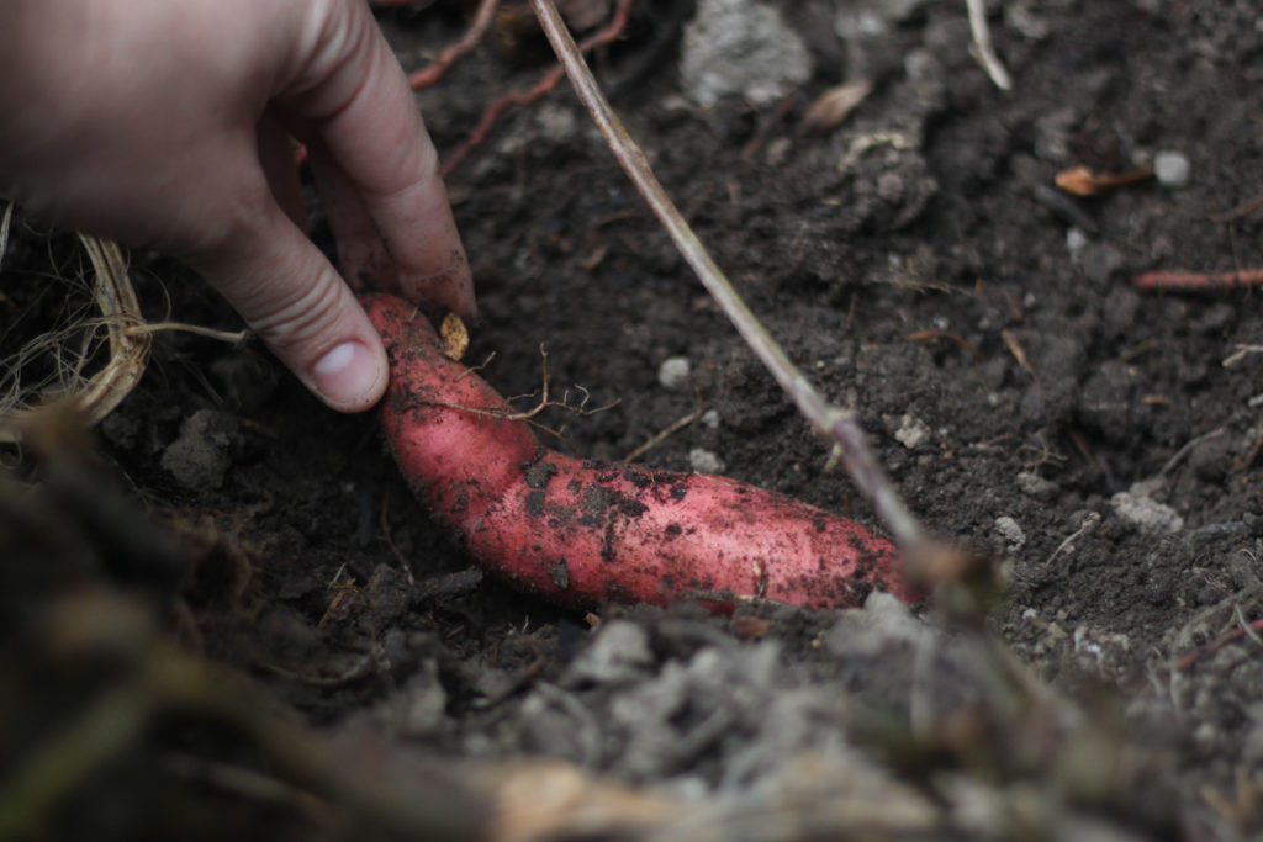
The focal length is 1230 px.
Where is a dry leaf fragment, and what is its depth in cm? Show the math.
Position in the image: (1098, 179)
Endpoints: (1056, 181), (1152, 174)
Span in the image = sqrt((1152 - 1056)**2 + (181 - 174)**2) = 96 px
Actual span ~ 2.9 cm
Distance = focal length * actual span / span in the image = 1230 * 2.9 / 96 = 37.2 cm
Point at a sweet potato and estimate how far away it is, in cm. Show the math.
Position in the image: (603, 504)
Endpoints: (380, 413), (914, 598)
Span in the image = sqrt((914 - 380)**2 + (598 - 413)**2) = 565 px
Actual span ~ 14.1 cm
Distance = focal length * actual span / span in the image = 1230 * 14.1 / 565 = 30.7 cm
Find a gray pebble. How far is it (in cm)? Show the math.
Position in the image: (201, 451)
Endpoints: (185, 485), (217, 413)
Span in the image = sqrt((217 - 185)**2 + (485 - 413)**2) = 79 px
Actual span ~ 2.0 cm
Distance = focal length * actual span / span in the image = 1230 * 2.0 / 79 = 31.1 cm
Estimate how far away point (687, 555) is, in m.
0.298
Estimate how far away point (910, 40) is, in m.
0.399
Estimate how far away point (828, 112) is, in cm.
38.3
